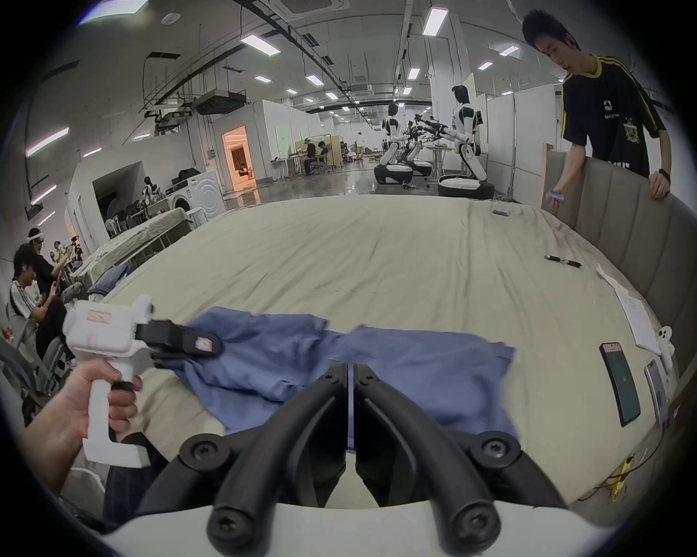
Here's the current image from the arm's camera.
Q: What's the depth of the spot at pixel (174, 232) in this frame in centimeters?
A: Depth: 167.6 cm.
Q: The spot at pixel (188, 412) — depth in centimeters?
A: The depth is 18.5 cm.
Q: In this photo, does the spot at pixel (482, 133) lie less than 100 cm from the point the shot was taken from? Answer yes or no.
A: no
Q: If I'm looking through this camera, how far away is the spot at pixel (392, 303) in centimeters?
A: It's 32.6 cm away.
Q: the depth at the spot at pixel (365, 291) in centimeters?
A: I'd say 35.8 cm.
